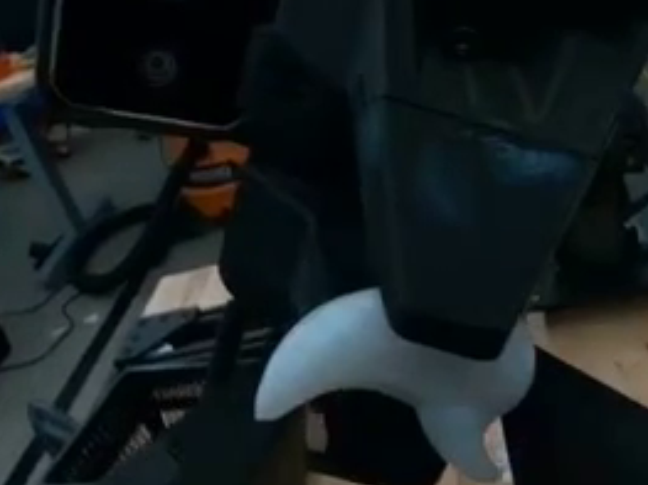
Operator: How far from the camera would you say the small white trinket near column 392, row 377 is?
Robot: 8.5 cm
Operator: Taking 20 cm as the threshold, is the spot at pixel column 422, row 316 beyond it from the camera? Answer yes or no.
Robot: no
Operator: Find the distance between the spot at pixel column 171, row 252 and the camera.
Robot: 297.0 cm
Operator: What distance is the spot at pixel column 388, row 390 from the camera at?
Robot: 8.7 cm
